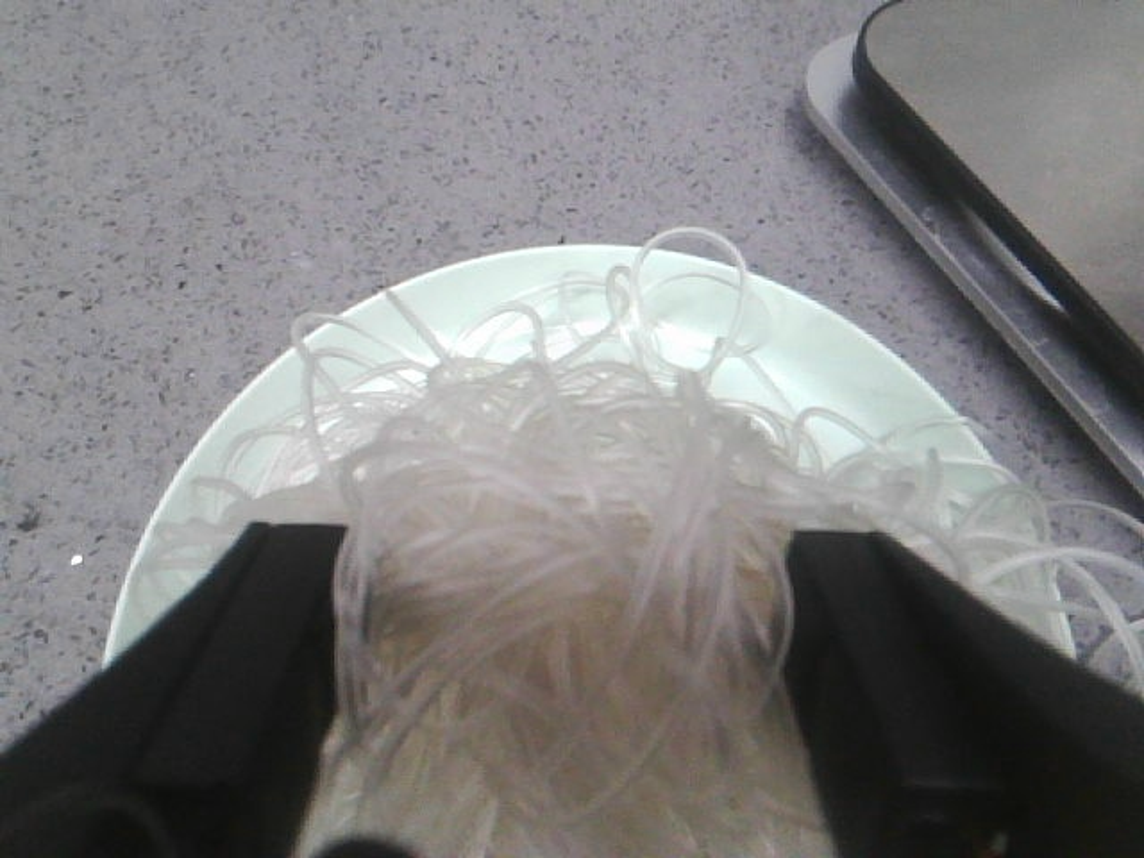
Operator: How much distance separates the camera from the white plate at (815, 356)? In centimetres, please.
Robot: 20 cm
